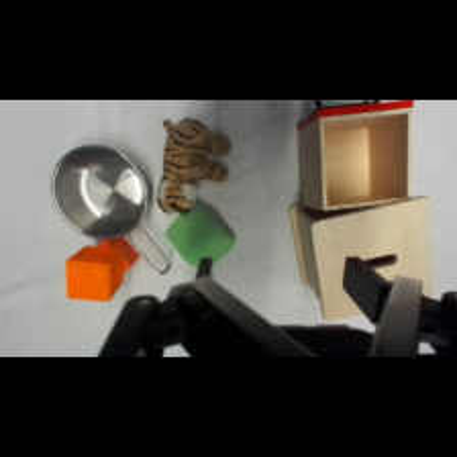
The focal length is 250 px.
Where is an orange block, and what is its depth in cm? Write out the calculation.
Position in the image: (96, 274)
Edge pixels: (94, 247), (94, 300)
Size in pixels = 300 - 247 = 53 px
Real size ≈ 7.5 cm
Depth = focal length * real size / size in pixels = 250 * 7.5 / 53 = 35.4 cm
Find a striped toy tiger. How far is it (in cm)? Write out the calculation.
Position in the image: (190, 158)
Edge pixels: (191, 209), (198, 120)
Size in pixels = sqrt((198 - 191)^2 + (209 - 120)^2) = 89 px
Real size ≈ 12.2 cm
Depth = focal length * real size / size in pixels = 250 * 12.2 / 89 = 34.3 cm
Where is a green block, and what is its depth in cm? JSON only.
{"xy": [198, 233], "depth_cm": 38.5}
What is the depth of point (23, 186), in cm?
39.1
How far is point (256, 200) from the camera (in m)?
0.414
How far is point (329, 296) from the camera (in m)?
0.344
